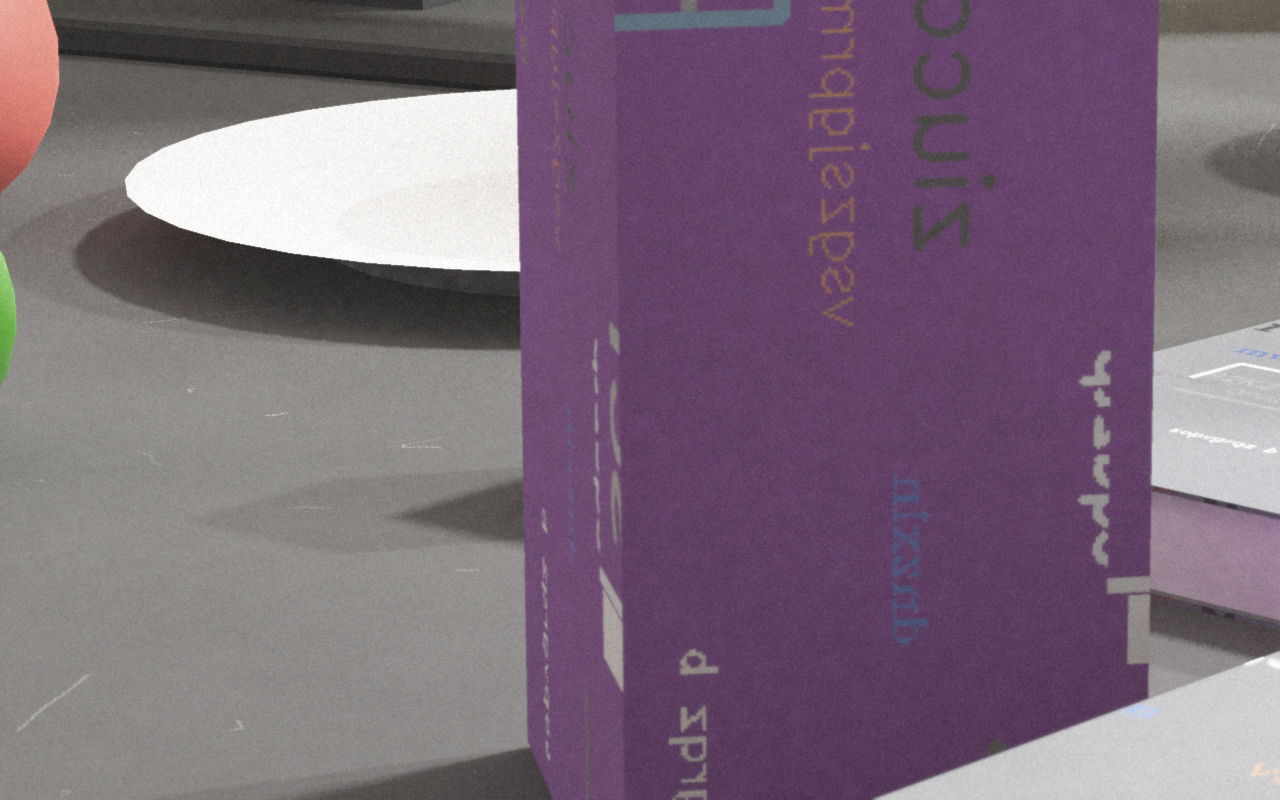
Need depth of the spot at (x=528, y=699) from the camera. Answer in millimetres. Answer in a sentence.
From the lens, the spot at (x=528, y=699) is about 677 mm away.

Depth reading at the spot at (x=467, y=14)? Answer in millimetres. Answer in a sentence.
Relative to the camera, the spot at (x=467, y=14) sits at a depth of 1274 mm.

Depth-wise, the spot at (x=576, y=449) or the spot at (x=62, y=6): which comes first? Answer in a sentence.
Of the spot at (x=576, y=449) and the spot at (x=62, y=6), the shallower in depth is the spot at (x=576, y=449).

